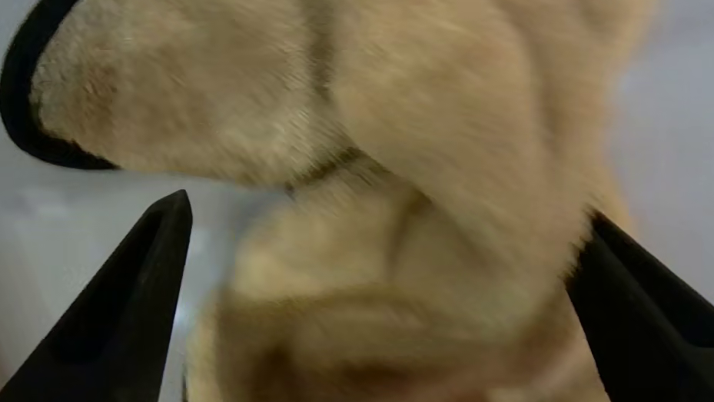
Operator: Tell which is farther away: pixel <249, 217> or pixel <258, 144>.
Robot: pixel <249, 217>
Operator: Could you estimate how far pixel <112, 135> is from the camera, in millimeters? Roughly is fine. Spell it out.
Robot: one hundred thirty-four millimetres
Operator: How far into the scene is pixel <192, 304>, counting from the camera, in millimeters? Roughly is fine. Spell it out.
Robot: one hundred fifty-nine millimetres
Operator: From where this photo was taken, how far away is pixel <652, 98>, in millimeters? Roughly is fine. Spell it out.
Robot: one hundred forty millimetres
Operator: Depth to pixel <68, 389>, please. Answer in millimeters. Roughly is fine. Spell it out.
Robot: sixty-four millimetres
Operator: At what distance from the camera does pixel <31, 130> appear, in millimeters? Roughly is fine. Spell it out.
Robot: one hundred forty-seven millimetres
